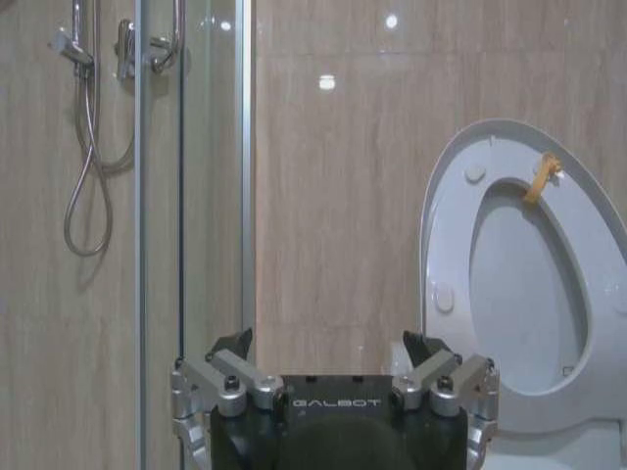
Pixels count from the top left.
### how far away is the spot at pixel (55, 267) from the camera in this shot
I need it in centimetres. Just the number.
97.4

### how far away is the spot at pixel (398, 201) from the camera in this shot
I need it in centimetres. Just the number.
89.8

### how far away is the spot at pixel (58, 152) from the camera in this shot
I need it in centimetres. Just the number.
98.6

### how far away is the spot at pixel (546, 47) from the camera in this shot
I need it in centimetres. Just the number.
87.5

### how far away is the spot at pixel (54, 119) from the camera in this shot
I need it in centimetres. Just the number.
99.1

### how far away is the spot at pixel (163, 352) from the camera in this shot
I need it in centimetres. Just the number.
51.1

